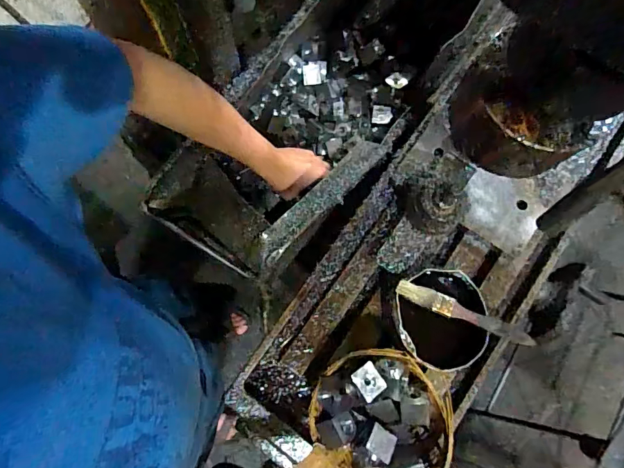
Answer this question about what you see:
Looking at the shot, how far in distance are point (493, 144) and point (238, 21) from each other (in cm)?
44.1

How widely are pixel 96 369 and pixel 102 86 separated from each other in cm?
19.7

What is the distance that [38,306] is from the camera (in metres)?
0.237

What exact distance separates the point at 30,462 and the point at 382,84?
65.6cm

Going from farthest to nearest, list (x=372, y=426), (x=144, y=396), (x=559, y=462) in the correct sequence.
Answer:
(x=559, y=462)
(x=372, y=426)
(x=144, y=396)

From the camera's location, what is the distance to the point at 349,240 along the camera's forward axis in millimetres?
547

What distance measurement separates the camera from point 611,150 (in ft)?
1.937

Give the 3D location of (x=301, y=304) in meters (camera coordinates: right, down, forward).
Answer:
(-0.014, 0.089, 0.534)

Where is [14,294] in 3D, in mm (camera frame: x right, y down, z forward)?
(-162, 33, 221)

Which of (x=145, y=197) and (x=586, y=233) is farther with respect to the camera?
(x=586, y=233)

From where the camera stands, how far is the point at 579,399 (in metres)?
1.392

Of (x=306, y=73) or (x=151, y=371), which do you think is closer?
(x=151, y=371)

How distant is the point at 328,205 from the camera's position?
0.527m

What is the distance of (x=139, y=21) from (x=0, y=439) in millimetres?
471

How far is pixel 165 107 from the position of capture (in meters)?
0.398

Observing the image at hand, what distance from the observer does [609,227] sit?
4.817 ft

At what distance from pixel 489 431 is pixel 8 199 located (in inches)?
56.04

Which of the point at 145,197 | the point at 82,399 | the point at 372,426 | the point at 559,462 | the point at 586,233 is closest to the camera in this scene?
the point at 82,399

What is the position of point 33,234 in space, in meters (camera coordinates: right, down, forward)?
(-0.170, 0.000, 0.248)

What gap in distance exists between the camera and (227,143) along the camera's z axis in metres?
0.467

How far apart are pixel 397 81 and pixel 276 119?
0.719 feet

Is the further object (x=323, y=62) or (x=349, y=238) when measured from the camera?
(x=323, y=62)

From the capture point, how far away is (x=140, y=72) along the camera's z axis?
0.361 metres
